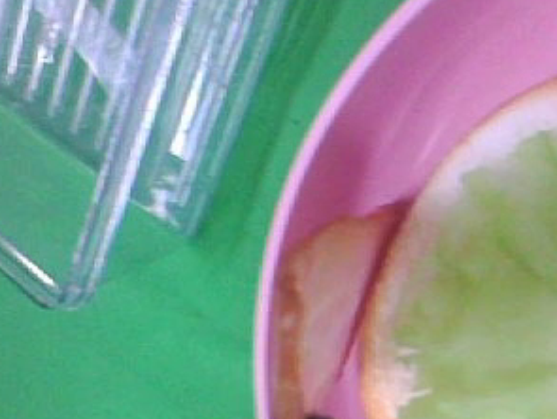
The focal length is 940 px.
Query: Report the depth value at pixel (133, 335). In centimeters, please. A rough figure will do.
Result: 28 centimeters
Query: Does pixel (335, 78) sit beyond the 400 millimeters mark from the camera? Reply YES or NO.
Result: NO
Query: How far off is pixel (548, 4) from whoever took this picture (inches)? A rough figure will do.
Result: 7 inches
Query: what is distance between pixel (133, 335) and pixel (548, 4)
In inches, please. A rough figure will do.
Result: 6 inches
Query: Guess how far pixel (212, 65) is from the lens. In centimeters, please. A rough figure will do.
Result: 25 centimeters
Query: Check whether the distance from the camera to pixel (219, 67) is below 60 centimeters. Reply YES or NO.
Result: YES
